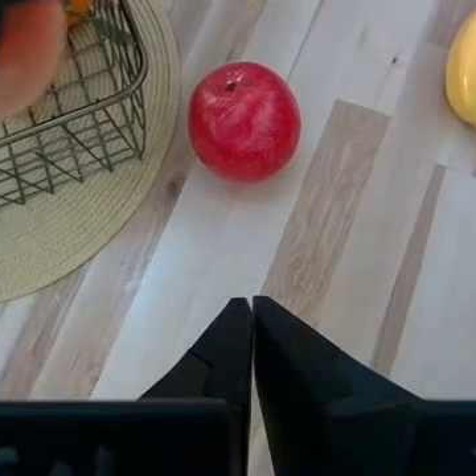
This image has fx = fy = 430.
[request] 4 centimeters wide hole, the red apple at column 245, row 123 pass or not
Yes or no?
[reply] No
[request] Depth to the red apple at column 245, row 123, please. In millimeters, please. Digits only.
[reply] 280
